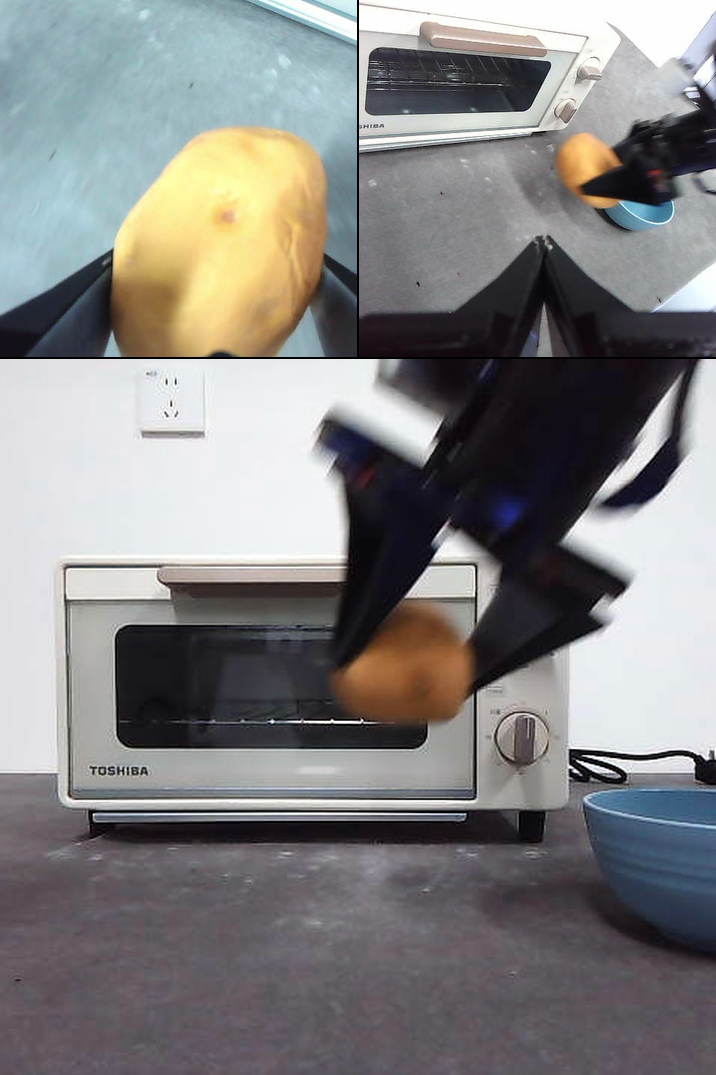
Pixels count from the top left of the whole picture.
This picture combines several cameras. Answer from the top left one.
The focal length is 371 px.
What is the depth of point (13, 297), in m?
0.275
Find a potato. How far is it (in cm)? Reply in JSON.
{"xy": [224, 252], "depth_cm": 8.7}
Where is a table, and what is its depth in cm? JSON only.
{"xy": [68, 112], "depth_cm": 30.4}
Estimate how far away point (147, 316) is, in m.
0.088
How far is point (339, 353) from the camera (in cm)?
10.3
